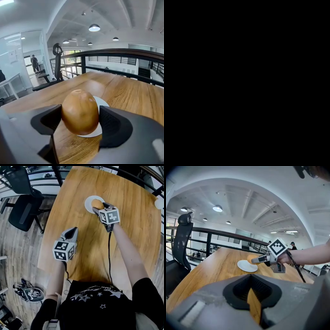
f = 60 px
Between the food near (80, 111) and pixel (127, 60), the object deeper in the scene is pixel (127, 60).
Pixel (95, 30) is at a depth of one hundred ninety-three centimetres.
Between pixel (126, 88) and pixel (124, 78), the lens is nearest to pixel (126, 88).
